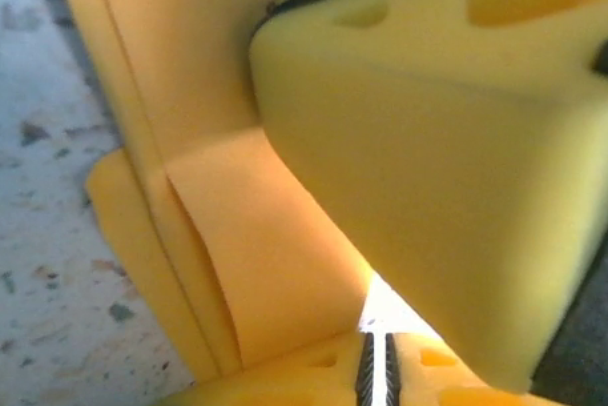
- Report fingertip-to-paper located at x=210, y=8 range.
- 68 mm.
